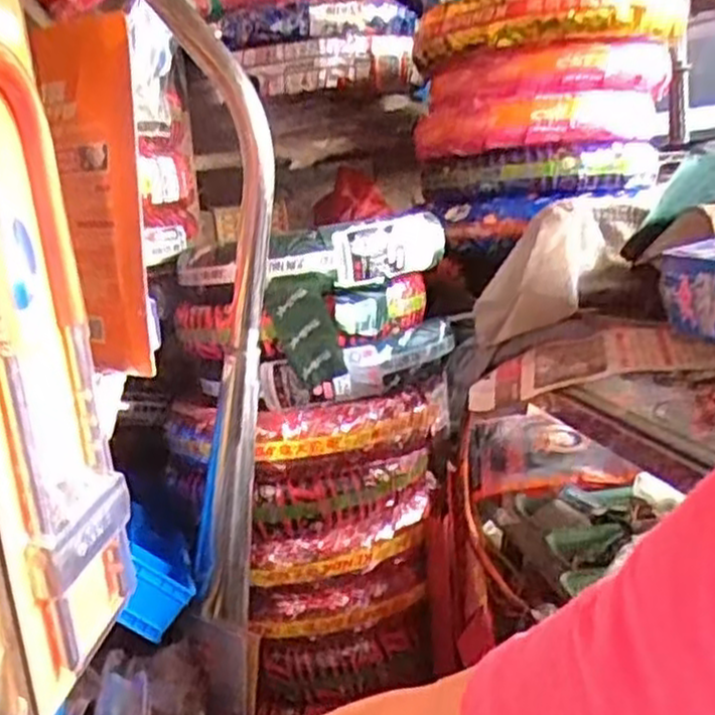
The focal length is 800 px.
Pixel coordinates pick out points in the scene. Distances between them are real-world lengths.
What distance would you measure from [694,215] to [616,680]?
89.4cm

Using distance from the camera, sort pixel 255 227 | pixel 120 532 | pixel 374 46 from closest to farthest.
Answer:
pixel 120 532, pixel 255 227, pixel 374 46

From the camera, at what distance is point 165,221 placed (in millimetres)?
1142

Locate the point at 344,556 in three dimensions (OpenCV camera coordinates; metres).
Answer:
(-0.018, 0.278, 1.102)

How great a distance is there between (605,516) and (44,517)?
2.980 ft

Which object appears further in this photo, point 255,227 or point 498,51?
point 498,51

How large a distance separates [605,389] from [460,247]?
0.420 m

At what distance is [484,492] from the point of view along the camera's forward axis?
1306mm

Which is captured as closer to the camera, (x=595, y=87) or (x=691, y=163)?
(x=691, y=163)

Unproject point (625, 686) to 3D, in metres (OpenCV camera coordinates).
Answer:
(0.073, 0.091, 0.222)

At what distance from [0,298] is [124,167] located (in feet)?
0.795

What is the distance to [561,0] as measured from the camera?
972 mm

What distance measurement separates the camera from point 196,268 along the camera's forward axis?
1030 mm

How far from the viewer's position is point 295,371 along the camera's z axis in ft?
3.433

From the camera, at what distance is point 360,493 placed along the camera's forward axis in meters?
1.107

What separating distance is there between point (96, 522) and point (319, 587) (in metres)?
0.681

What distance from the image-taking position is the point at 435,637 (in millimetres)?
1229

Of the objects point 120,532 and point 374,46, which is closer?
point 120,532

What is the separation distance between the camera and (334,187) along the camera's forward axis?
4.964ft

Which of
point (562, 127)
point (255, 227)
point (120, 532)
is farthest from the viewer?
point (562, 127)

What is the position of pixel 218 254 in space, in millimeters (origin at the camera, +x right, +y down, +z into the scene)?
(-177, -129, 1006)

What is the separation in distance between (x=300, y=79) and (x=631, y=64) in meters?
0.461

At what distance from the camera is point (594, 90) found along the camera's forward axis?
43.72 inches
